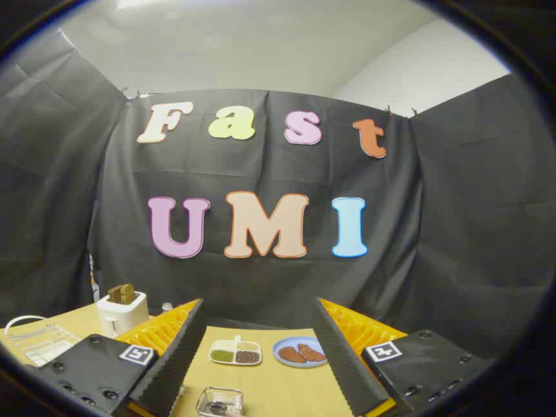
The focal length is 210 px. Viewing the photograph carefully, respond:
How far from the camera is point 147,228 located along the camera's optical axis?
2.718 feet

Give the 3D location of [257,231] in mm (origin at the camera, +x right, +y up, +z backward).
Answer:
(-87, -110, -877)

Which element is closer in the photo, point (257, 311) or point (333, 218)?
point (257, 311)

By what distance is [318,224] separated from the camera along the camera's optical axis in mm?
907

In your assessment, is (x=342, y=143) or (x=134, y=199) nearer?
(x=134, y=199)

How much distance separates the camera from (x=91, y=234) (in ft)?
2.47

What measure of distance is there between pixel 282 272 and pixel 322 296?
0.21 m

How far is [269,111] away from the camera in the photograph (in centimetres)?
102.4

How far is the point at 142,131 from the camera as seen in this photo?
0.92m

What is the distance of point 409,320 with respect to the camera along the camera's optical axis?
0.76 m

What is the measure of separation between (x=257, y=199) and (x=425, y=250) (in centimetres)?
86.6

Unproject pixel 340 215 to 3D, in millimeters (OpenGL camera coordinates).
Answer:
(279, -32, -919)

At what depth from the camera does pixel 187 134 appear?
3.090 ft

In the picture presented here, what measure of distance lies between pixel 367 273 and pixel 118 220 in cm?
119.7

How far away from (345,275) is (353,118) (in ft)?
3.18

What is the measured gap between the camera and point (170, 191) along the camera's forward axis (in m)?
0.87

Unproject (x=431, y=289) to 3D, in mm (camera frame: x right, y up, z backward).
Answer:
(731, -412, -718)

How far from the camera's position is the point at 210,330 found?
62.0 cm

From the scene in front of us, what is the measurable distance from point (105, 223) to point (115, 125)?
0.67m

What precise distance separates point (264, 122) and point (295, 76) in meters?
1.21
